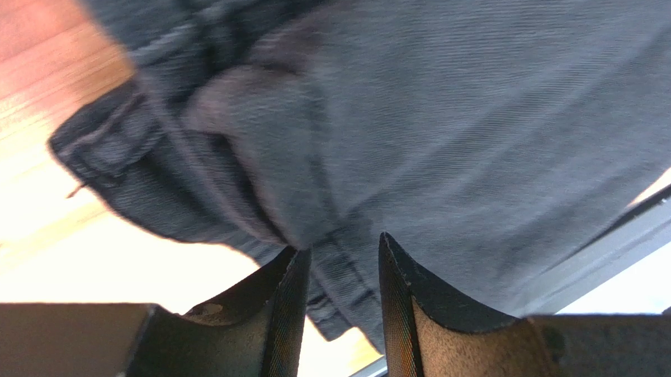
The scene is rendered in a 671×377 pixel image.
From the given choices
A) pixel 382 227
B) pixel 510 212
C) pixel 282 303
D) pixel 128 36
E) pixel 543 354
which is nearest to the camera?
pixel 543 354

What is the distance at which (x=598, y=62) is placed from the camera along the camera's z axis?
186mm

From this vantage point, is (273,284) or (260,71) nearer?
(273,284)

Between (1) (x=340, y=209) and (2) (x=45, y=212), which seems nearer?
(2) (x=45, y=212)

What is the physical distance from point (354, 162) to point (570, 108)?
0.451ft

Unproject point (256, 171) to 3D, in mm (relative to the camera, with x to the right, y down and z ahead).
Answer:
(-28, -6, 133)

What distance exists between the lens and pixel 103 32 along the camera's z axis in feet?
0.324

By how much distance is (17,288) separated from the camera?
0.136 metres

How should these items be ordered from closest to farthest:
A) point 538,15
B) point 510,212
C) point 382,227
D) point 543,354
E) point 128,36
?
1. point 543,354
2. point 128,36
3. point 538,15
4. point 382,227
5. point 510,212

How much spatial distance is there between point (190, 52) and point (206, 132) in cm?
2.5

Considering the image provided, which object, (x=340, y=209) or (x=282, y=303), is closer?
(x=282, y=303)

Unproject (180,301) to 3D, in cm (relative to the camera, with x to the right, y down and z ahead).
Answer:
(-7.3, 5.4, 17.3)

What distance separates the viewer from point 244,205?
0.143m

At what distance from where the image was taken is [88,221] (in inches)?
5.11

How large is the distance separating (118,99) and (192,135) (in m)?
0.023

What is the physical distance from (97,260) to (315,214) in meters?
0.087

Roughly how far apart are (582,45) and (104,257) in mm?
234

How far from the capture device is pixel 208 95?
11.5 centimetres

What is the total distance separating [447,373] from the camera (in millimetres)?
54

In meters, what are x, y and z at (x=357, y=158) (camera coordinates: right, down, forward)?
(0.009, -0.013, 0.158)

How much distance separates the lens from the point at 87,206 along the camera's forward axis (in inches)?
4.98

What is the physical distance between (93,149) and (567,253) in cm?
37.1

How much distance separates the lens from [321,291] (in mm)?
192
